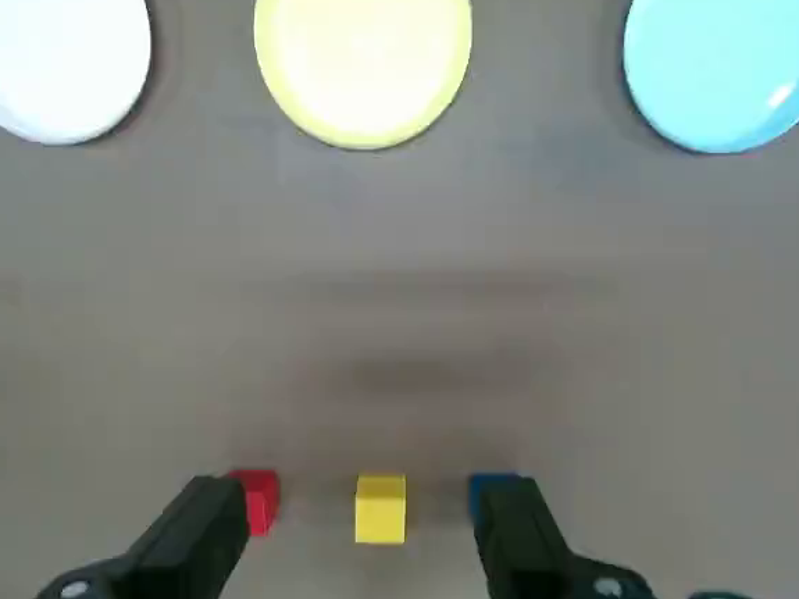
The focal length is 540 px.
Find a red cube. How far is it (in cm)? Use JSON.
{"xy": [257, 499], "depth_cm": 52.0}
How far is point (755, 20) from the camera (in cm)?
46.0
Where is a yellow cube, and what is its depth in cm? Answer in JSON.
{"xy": [378, 510], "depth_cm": 52.4}
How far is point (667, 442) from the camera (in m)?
0.558
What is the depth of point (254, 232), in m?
0.508
